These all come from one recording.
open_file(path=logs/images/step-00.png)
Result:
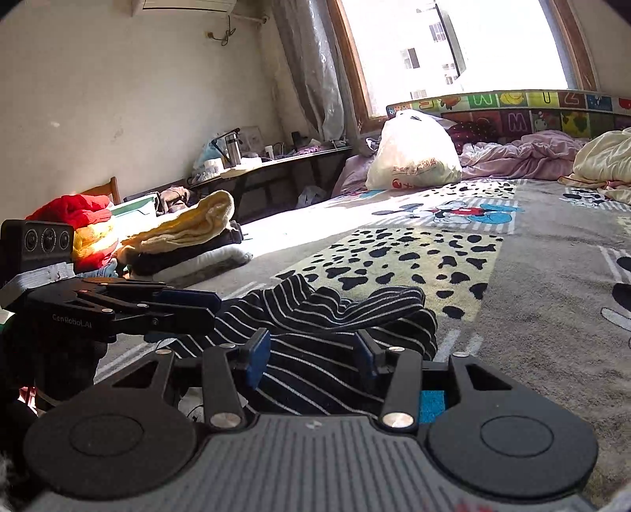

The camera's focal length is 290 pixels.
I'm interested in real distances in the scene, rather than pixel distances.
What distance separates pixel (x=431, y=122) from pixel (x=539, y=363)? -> 112.3 cm
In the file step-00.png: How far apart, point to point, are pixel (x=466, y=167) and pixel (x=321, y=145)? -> 104.3 cm
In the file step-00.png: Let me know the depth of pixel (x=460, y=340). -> 22.5 cm
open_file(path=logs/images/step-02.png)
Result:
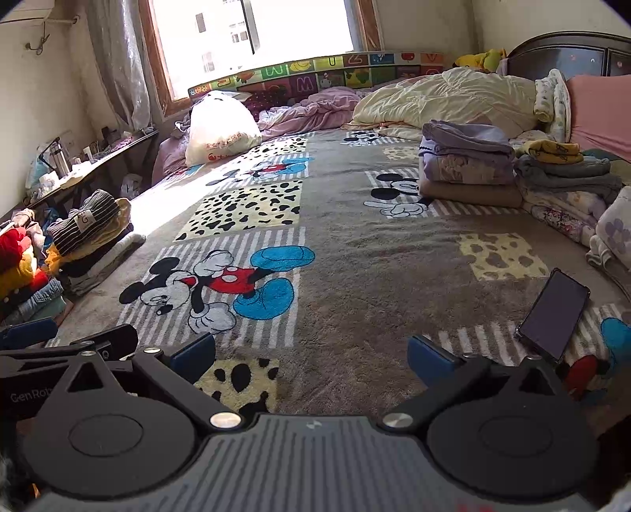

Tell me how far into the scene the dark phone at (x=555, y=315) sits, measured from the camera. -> 28.9 cm
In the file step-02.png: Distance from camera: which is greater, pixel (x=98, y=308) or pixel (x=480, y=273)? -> Pixel (x=98, y=308)
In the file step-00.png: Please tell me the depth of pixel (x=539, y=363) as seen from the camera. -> 16.8 cm
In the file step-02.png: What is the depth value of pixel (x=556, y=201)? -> 42.2 cm
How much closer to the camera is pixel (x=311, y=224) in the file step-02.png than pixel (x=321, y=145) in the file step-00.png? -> 121.9 cm
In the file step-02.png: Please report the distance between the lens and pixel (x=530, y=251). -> 40.1 cm
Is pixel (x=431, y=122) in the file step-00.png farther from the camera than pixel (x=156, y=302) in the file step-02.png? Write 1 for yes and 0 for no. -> 1
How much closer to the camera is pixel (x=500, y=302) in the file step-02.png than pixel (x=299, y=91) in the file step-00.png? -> 150.4 cm
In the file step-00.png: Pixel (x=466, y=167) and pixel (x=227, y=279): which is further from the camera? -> Pixel (x=466, y=167)
